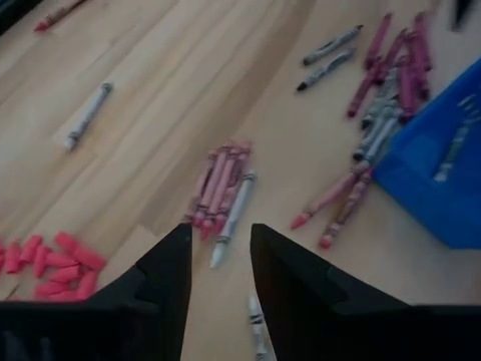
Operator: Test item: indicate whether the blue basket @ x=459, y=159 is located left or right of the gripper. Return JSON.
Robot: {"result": "right"}
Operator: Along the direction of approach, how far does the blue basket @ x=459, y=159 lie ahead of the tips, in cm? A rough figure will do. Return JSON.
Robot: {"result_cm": 20}
